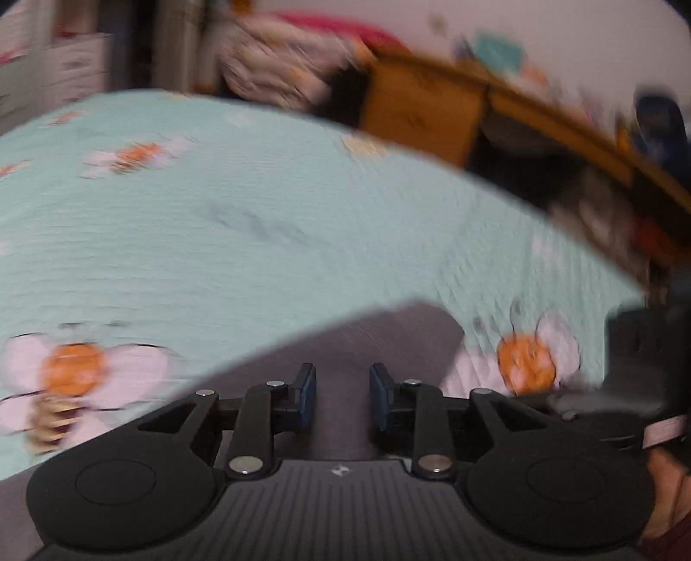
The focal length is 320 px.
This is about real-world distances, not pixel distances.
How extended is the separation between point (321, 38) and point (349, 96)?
26.7 centimetres

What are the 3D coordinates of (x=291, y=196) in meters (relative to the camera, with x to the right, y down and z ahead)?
(-0.054, -0.105, 0.341)

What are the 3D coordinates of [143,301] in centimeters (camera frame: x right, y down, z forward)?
(-14.3, 0.7, 20.3)

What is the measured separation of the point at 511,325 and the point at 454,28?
1609mm

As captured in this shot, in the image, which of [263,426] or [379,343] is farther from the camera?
[379,343]

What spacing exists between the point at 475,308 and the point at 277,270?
0.539 ft

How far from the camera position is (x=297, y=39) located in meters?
0.95

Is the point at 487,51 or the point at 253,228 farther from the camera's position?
the point at 487,51

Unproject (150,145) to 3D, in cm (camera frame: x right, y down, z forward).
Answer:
(-31.3, -24.4, 42.5)

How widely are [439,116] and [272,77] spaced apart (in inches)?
26.70

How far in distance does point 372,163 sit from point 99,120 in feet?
2.24

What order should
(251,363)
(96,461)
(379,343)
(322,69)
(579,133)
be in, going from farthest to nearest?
(322,69) > (579,133) > (379,343) > (251,363) > (96,461)

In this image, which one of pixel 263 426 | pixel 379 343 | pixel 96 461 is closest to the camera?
pixel 96 461

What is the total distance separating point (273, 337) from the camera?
20.2 cm

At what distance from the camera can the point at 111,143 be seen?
0.43m

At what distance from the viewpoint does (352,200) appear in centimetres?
35.4

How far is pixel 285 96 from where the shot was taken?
1.09m

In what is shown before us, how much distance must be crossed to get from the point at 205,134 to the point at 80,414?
487 mm

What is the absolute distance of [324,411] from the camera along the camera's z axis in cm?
16.1

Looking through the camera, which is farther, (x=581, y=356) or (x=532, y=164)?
(x=532, y=164)

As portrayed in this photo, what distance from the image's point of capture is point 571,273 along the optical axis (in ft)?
1.04

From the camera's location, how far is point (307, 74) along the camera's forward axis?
998 millimetres

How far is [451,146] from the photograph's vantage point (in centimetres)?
100.5
